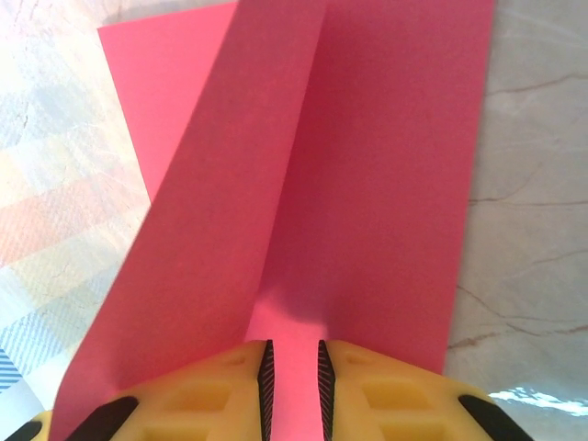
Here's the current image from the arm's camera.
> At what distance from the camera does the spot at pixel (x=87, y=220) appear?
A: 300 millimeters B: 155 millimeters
B
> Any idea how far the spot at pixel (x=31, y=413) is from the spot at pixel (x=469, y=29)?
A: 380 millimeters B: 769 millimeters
B
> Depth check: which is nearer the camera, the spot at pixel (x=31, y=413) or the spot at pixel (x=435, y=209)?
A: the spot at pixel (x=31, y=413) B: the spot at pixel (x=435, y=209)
B
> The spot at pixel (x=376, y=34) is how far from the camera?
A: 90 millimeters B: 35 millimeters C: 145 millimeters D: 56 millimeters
D
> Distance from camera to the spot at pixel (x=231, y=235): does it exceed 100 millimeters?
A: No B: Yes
A
